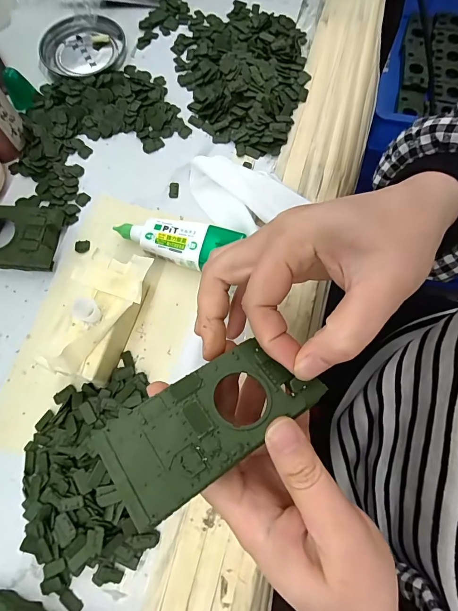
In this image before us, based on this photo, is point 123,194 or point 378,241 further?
point 123,194

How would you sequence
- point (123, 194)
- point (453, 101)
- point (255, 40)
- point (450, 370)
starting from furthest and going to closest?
point (453, 101), point (255, 40), point (123, 194), point (450, 370)

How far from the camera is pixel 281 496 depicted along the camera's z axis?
170mm

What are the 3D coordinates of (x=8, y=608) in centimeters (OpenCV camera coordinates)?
(-12.2, 16.7, 19.6)

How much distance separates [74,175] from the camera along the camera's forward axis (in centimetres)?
29.8

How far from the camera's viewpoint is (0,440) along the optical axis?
0.23 m

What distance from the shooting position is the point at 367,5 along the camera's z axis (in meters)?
0.35

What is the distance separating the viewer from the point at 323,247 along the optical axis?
165 mm

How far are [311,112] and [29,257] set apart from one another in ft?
0.85

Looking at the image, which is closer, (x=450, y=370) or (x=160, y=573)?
(x=160, y=573)

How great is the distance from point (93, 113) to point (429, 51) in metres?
0.70

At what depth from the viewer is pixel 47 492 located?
21.3cm

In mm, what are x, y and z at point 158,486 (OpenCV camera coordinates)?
(-29, 75, 148)

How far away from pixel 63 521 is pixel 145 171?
0.26 m

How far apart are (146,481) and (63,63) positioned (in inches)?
15.31

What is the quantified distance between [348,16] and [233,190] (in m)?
0.23

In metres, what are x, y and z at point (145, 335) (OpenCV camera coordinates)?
(-0.060, 0.021, 0.256)

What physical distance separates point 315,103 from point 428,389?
253 mm

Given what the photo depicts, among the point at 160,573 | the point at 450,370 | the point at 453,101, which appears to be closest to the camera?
the point at 160,573

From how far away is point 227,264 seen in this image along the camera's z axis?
0.19m

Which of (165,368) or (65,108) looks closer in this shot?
(165,368)

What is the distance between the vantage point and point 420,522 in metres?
0.22

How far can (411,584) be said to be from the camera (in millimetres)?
205
